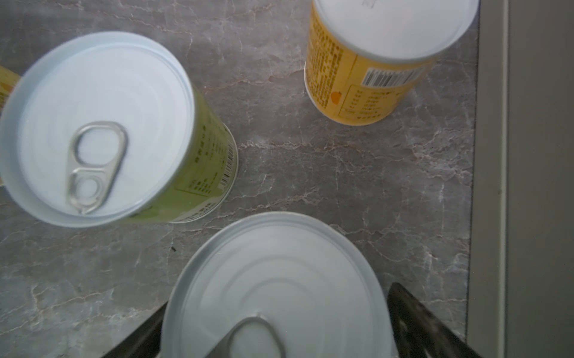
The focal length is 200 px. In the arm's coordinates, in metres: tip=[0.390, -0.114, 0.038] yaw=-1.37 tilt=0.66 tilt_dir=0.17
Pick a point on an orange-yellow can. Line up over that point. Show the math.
Orange-yellow can: pixel (372, 62)
Where the gripper would land: (291, 292)
Error right in the picture ≈ 0.036 m
Error up in the picture ≈ 0.095 m
Picture right, in the arm's axes = (cos(yaw), sin(yaw)) = (cos(-1.37), sin(-1.37)) = (0.199, -0.980)
Picture up, in the arm's axes = (-sin(yaw), cos(yaw)) = (0.980, 0.199)
Move = error right · picture right + error up · picture up = 0.036 · (0.199, -0.980) + 0.095 · (0.980, 0.199) = (0.100, -0.016) m
Goal = tip + move = (0.390, -0.114) + (0.100, -0.016) = (0.490, -0.130) m
Length of the move = √(0.100² + (-0.016)²) = 0.101 m
Lined up before the move (within 0.02 m)? 0.101 ≥ 0.02, so no
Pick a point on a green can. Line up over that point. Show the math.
Green can: pixel (100, 130)
Where the gripper would land: (291, 292)
Error right in the picture ≈ -0.077 m
Error up in the picture ≈ 0.065 m
Picture right, in the arm's axes = (cos(yaw), sin(yaw)) = (cos(-1.37), sin(-1.37)) = (0.199, -0.980)
Picture up, in the arm's axes = (-sin(yaw), cos(yaw)) = (0.980, 0.199)
Move = error right · picture right + error up · picture up = -0.077 · (0.199, -0.980) + 0.065 · (0.980, 0.199) = (0.048, 0.088) m
Goal = tip + move = (0.390, -0.114) + (0.048, 0.088) = (0.438, -0.026) m
Length of the move = √(0.048² + 0.088²) = 0.100 m
Lined up before the move (within 0.02 m)? 0.100 ≥ 0.02, so no
